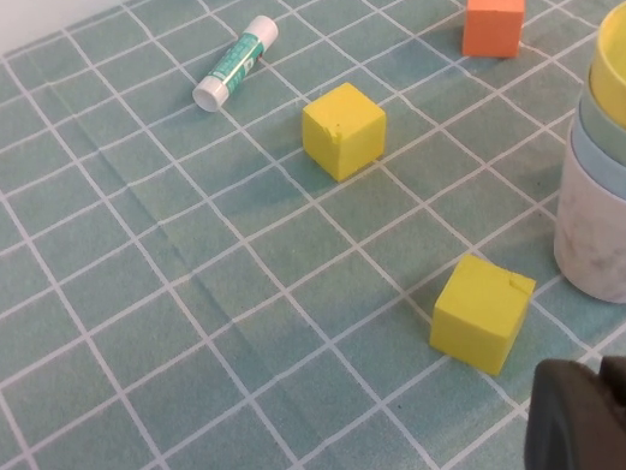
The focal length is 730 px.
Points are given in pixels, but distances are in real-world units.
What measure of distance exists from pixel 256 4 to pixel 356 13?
0.078 m

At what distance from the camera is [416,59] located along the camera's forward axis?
49.8 centimetres

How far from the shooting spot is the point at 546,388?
0.353 feet

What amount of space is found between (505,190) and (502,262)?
52 millimetres

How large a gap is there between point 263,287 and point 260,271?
1.1 cm

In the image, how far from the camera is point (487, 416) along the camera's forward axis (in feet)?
1.100

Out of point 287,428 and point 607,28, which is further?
point 287,428

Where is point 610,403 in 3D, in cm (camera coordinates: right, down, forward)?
(3.9, 2.2, 9.8)

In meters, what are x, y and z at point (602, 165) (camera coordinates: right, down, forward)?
(0.118, -0.029, 0.301)

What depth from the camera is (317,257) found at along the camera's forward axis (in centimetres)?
39.8

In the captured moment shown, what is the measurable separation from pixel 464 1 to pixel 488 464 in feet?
1.140

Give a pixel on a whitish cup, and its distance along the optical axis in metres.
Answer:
(614,238), 0.320 metres

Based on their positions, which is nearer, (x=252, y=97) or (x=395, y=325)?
(x=395, y=325)

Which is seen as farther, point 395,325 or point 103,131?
point 103,131

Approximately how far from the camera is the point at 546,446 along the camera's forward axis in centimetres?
10.6

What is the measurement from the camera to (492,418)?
0.335m

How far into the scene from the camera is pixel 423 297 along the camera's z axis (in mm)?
377

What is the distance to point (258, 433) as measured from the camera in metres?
0.338
